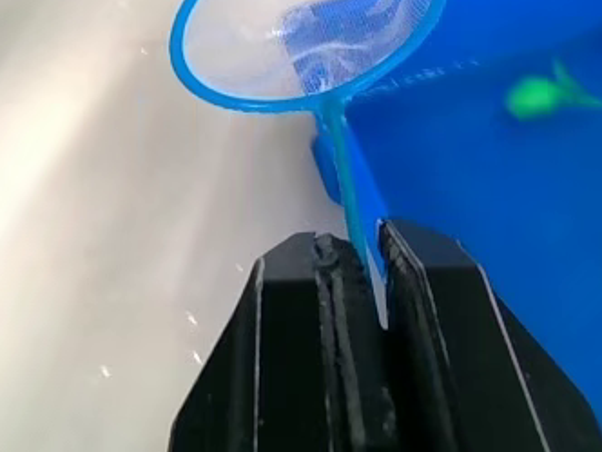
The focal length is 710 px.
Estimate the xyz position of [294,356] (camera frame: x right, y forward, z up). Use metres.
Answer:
(-0.001, 0.065, -0.012)

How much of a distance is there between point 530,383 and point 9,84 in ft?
1.399

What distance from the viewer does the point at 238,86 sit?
0.187 meters

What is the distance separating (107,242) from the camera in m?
0.343

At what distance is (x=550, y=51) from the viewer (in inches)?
12.58

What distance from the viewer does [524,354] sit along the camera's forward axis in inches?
2.60

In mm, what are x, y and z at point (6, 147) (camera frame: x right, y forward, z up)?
(-165, 400, 44)

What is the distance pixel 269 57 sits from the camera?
7.22 inches

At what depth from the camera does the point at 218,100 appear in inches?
7.11

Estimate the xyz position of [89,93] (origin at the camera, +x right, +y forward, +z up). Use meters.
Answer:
(-0.121, 0.409, 0.076)

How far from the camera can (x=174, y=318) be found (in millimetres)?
308

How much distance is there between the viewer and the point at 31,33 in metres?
0.453

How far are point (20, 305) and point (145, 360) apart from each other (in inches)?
2.99

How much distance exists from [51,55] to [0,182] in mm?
96

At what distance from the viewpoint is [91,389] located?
299 mm
